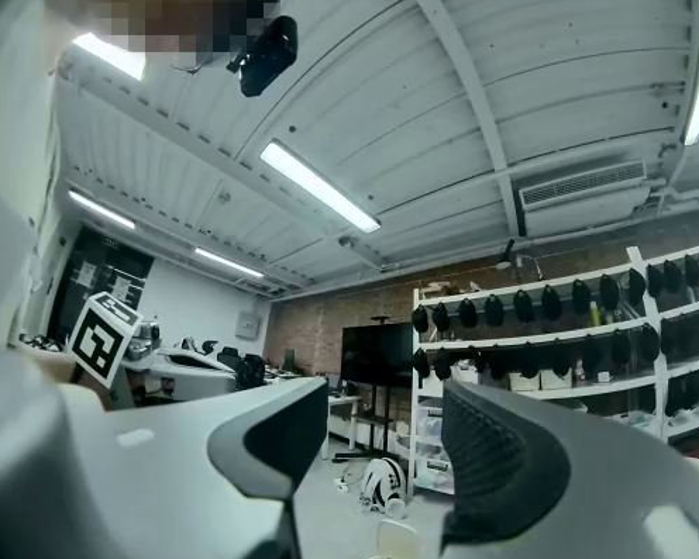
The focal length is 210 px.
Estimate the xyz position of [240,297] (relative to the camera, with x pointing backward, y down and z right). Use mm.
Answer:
(-5308, 467, -2819)

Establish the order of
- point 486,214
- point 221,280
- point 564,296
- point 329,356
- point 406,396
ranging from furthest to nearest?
point 221,280 → point 329,356 → point 406,396 → point 486,214 → point 564,296

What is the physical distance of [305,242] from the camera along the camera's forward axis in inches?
129.31

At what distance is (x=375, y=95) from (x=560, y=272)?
7.850 feet

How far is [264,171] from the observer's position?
1.985 metres

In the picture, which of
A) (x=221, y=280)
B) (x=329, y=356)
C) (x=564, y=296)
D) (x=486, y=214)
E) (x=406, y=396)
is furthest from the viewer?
(x=221, y=280)

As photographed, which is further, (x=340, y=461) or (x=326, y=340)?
(x=326, y=340)

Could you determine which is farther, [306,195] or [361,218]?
[306,195]

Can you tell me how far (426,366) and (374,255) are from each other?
76.69 inches

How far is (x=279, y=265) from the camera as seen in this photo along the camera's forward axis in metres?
4.288

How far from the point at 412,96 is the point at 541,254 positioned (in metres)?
2.073

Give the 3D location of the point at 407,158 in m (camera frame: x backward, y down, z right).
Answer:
(-1.631, -1.050, 0.477)

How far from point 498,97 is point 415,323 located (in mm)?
1947

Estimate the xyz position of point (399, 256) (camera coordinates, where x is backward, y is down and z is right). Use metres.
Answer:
(-3.343, -0.367, 0.802)

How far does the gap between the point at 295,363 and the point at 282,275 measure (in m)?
1.833

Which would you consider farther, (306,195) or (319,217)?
(319,217)

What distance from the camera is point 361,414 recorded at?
228.9 cm

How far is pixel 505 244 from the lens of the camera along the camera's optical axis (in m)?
1.999

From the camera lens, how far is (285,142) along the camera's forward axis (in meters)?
1.649

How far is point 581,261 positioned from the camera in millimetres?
1418

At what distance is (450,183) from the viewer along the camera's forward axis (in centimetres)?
178.5

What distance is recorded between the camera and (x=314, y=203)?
2.379 meters

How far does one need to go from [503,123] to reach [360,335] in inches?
105.03
